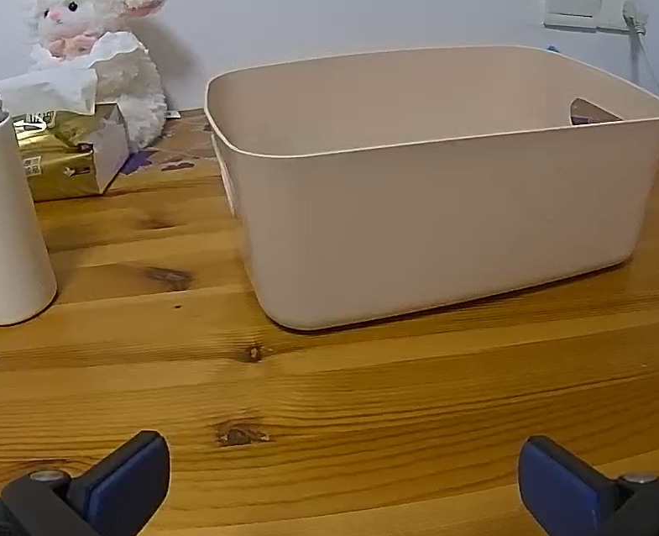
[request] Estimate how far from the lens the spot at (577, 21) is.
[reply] About 77.3 centimeters
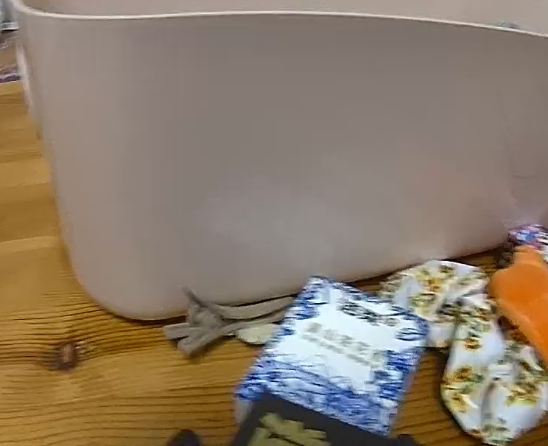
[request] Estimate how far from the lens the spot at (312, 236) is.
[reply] About 19.0 centimeters
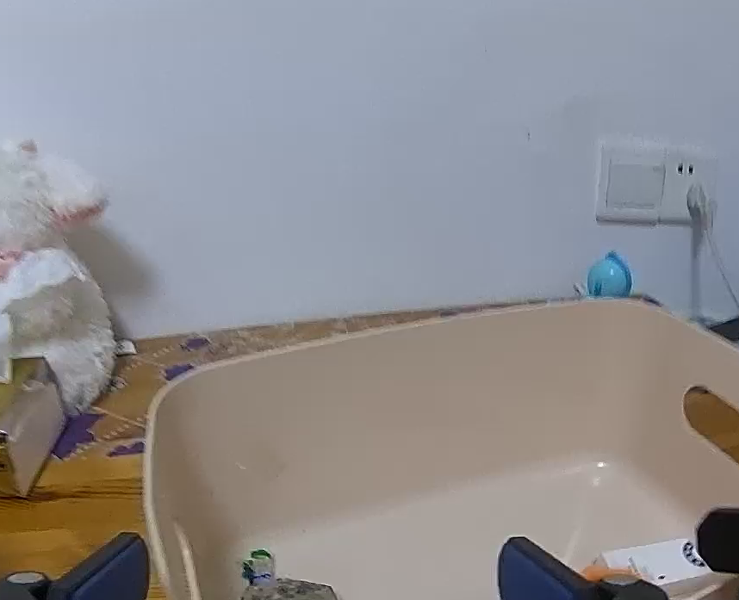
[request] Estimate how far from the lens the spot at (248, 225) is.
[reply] About 59.2 centimeters
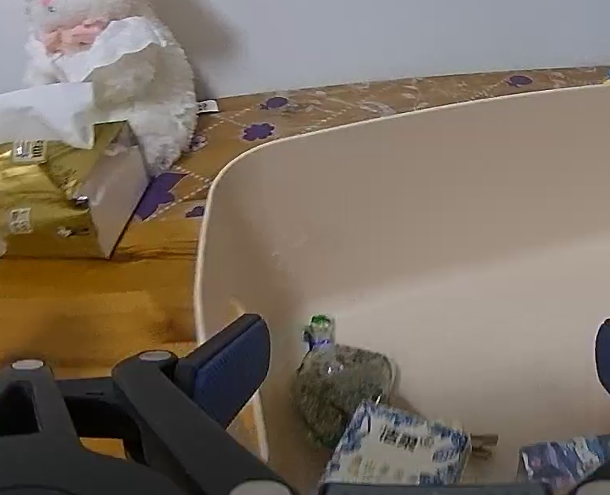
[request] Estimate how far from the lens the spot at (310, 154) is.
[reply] About 28.8 centimeters
